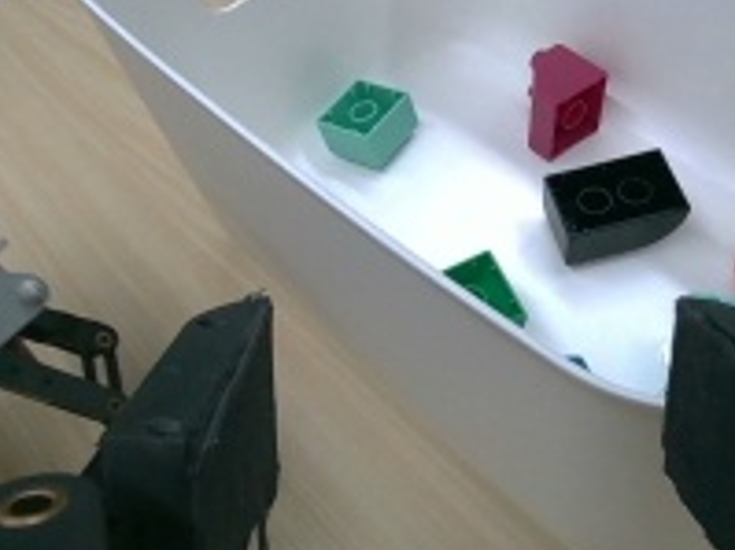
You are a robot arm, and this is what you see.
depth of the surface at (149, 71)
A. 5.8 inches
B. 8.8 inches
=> B
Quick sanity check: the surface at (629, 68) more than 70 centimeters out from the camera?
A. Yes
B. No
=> B
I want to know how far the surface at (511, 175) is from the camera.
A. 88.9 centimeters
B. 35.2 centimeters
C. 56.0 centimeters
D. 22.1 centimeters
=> B
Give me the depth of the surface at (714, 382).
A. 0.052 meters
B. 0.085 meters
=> B
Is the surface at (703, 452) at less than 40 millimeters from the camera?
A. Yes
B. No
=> B
